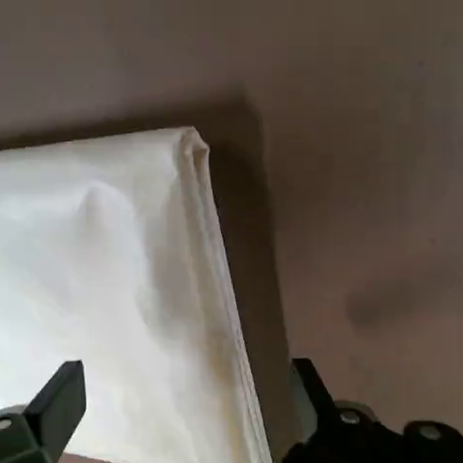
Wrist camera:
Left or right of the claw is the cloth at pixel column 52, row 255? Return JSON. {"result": "left"}
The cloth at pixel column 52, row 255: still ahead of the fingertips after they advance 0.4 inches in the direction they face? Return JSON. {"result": true}
